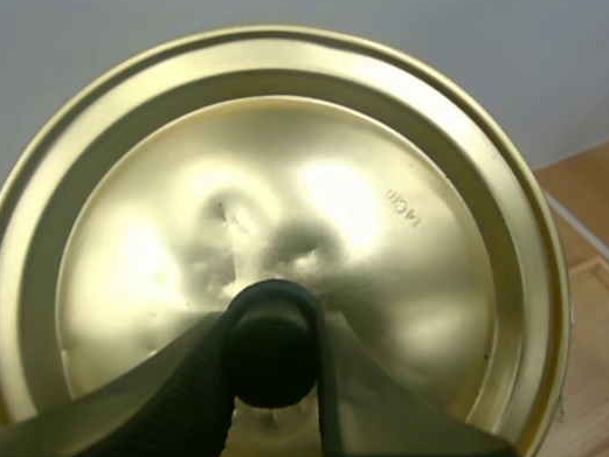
Measured from the camera, the point at (x=101, y=202) is 16.3cm away.
From the viewpoint of this photo, the point at (x=561, y=95) is 49.9cm away.
In camera coordinates, the point at (x=70, y=147) has a depth of 15.6cm.
In this image, the depth of the point at (x=119, y=113) is roughly 15.6cm.
Depth comparison of the point at (x=56, y=29) and the point at (x=606, y=16): the farther is the point at (x=606, y=16).
Along the camera's viewing axis, the point at (x=587, y=383) is 42.6cm out.
